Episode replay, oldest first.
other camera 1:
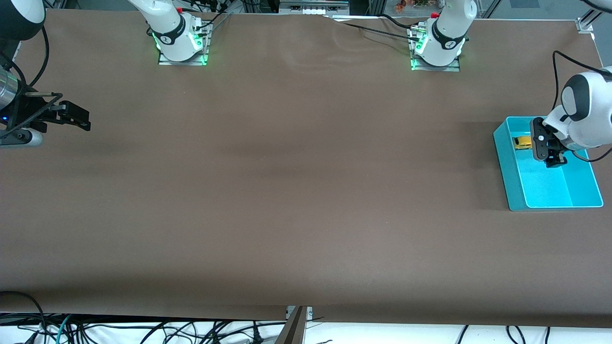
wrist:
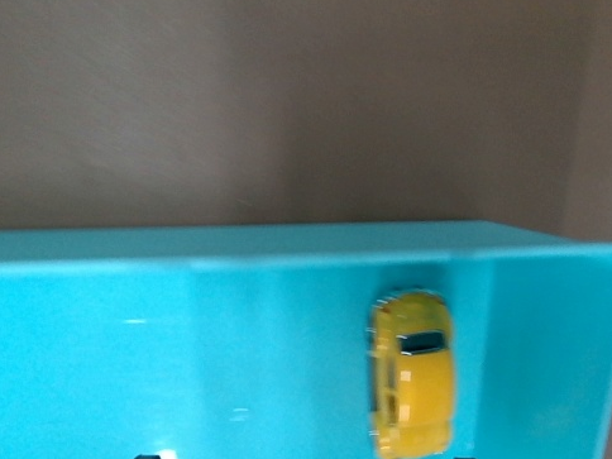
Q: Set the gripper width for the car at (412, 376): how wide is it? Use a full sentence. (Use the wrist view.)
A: Measured across, the car at (412, 376) comes to 0.045 meters.
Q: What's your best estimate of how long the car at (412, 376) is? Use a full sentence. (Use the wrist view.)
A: The actual length of the car at (412, 376) is close to 0.097 meters.
